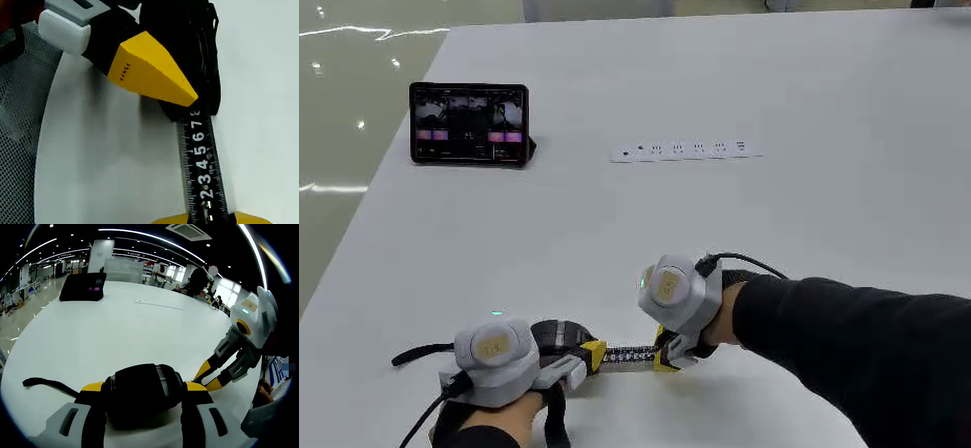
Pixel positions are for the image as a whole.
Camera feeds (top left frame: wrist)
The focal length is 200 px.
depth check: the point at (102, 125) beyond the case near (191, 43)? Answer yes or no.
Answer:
yes
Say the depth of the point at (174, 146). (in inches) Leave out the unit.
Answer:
5.9
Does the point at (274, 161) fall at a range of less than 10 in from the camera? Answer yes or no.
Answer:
yes
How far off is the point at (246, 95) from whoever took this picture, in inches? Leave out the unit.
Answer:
5.9
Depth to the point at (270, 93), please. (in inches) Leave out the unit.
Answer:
5.6
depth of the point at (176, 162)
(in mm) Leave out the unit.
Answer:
144
